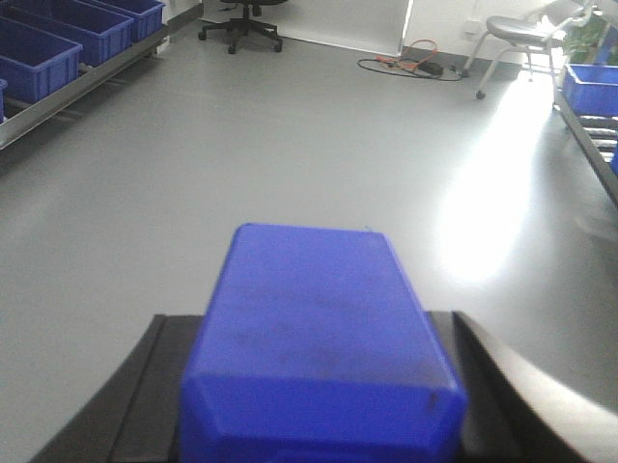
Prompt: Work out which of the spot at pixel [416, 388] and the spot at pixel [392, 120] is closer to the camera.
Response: the spot at pixel [416, 388]

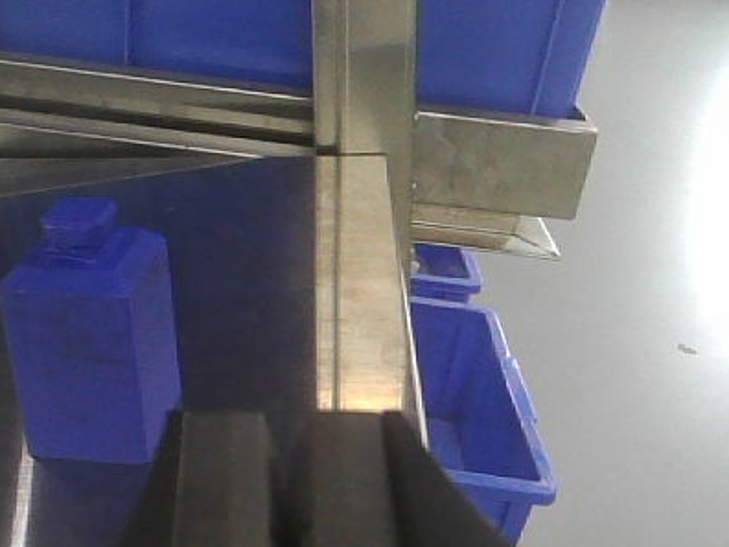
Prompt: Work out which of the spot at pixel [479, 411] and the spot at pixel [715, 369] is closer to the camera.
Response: the spot at pixel [479, 411]

